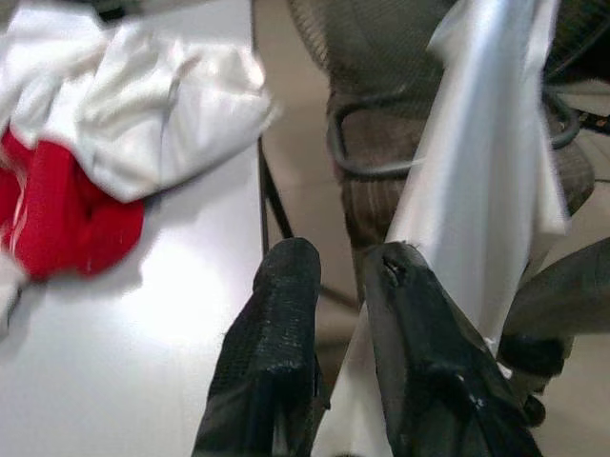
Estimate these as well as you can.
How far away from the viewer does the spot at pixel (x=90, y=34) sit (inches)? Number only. 12.7
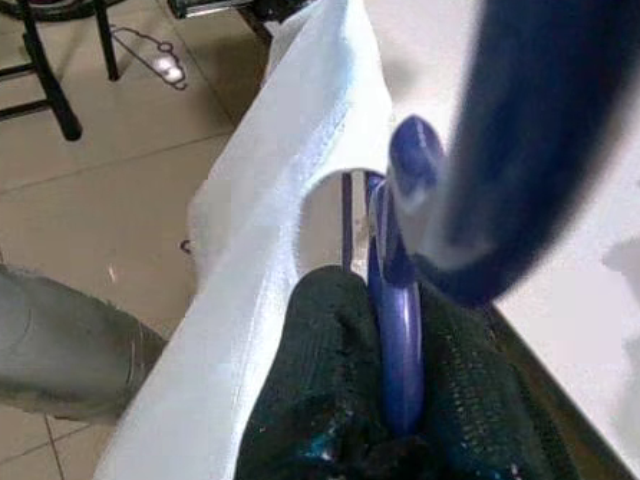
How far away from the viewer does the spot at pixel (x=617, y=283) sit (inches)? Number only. 13.2
